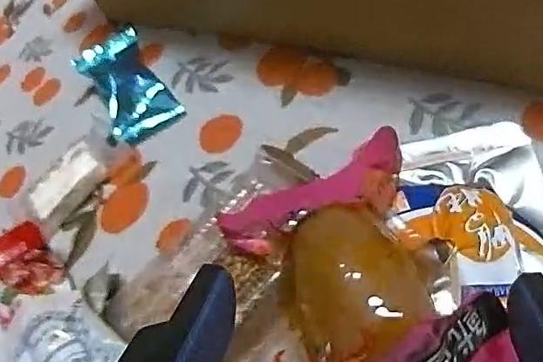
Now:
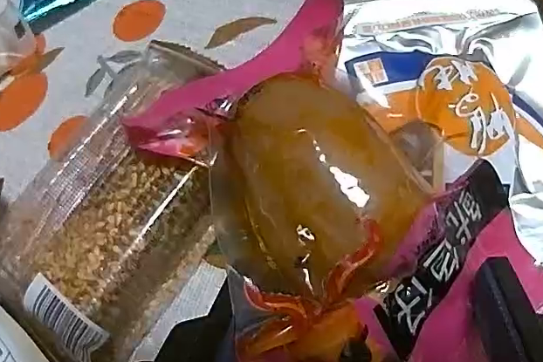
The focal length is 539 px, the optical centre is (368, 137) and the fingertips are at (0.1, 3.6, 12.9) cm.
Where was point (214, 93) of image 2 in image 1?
[292, 205]
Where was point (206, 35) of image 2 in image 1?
[282, 144]
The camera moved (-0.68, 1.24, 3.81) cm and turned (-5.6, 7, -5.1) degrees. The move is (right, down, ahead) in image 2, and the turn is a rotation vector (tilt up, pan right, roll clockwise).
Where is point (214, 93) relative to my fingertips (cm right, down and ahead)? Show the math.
Match in image 1: (292, 205)
Lens distortion: small
Corrected for the turn = (292, 205) rotated by (5.6, -7, 5.1) degrees = (221, 143)
Shift in y = 143 - 93 = 50 px
Pixels from centre = 143 - 137 = 6 px
Depth = (focal length * move down - pixels from centre * move ahead) / shift = (539 * 1.24 - 6 * 3.81) / 50 = (668.36 - 22.86) / 50 = 645.5 / 50 = 12.9 cm
Right of the camera = (x - centre x) * depth / focal length = (214 - 368) * 12.9 / 539 = -3.7 cm
Down from the camera = (y - centre y) * depth / focal length = (93 - 137) * 12.9 / 539 = -1.1 cm
From the fingertips = (right, down, depth) - fingertips = (-3.7, -1.1, 12.9) - (0.1, 3.6, 12.9) = (-3.8, -4.7, 0.0) cm
Between the fingers? no
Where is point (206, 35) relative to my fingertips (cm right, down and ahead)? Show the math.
Match in image 1: (282, 144)
Lens distortion: too large to triangulate
Estimated depth ~ 17.6 cm
Right of the camera ~ -5.5 cm
Down from the camera ~ -3.5 cm
From the fingertips = (right, down, depth) - fingertips = (-5.5, -3.5, 17.6) - (0.1, 3.6, 12.9) = (-5.6, -7.1, 4.7) cm
Between the fingers? no
